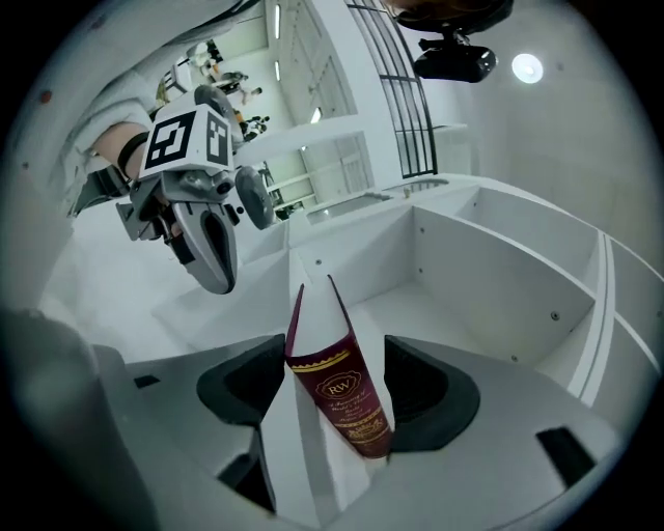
What is the depth value of the surface at [332, 128]? Answer in centimeters. -> About 149.3cm.
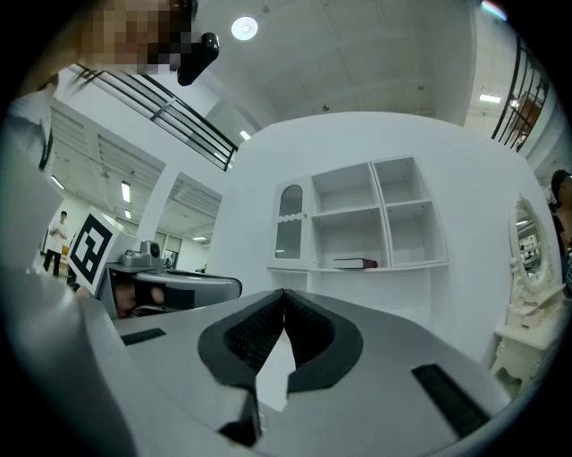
What is the depth value of the surface at [248, 216]? Answer in centimeters. -> About 157.1cm.
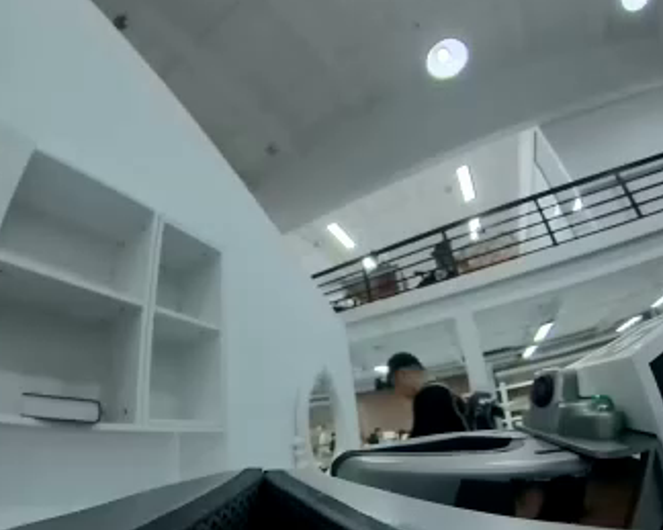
What is the depth value of the surface at [438, 129]? Answer in centimeters. -> About 430.6cm.
